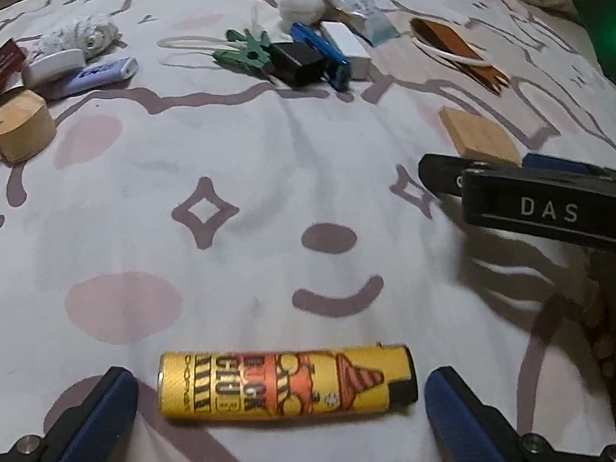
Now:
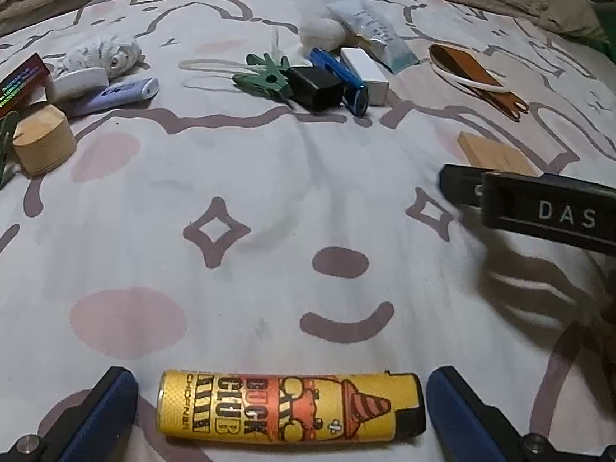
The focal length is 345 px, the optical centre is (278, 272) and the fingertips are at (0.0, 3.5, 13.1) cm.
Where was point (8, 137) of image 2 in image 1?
out of view
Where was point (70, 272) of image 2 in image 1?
[60, 260]
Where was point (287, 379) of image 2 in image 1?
[283, 355]
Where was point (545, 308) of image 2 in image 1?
[528, 287]
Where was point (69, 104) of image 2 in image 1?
[46, 87]
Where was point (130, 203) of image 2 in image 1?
[116, 186]
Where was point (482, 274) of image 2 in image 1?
[465, 251]
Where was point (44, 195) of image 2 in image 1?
[27, 183]
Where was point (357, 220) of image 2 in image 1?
[344, 196]
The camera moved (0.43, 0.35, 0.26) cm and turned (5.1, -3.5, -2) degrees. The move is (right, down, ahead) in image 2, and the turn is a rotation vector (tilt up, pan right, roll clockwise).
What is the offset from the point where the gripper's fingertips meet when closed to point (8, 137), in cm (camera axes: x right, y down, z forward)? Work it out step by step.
Same point in image 1: out of view, so can't triangulate
Depth by eye ≈ 15.5 cm
Right of the camera ≈ -17.1 cm
Down from the camera ≈ -8.6 cm
From the fingertips = (right, down, depth) - fingertips = (-17.1, -8.6, 15.5) - (0.0, 3.5, 13.1) = (-17.1, -12.1, 2.4) cm
If I closed now, would that point be between the fingertips? no
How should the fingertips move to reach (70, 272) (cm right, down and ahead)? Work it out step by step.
Same point in image 1: (60, 260)
Lens distortion: too large to triangulate
Depth by eye ≈ 12.7 cm
Right of the camera ≈ -8.8 cm
Down from the camera ≈ 0.0 cm
From the fingertips = (right, down, depth) - fingertips = (-8.8, 0.0, 12.7) - (0.0, 3.5, 13.1) = (-8.8, -3.5, -0.4) cm
If I closed now, would that point be between the fingertips? no
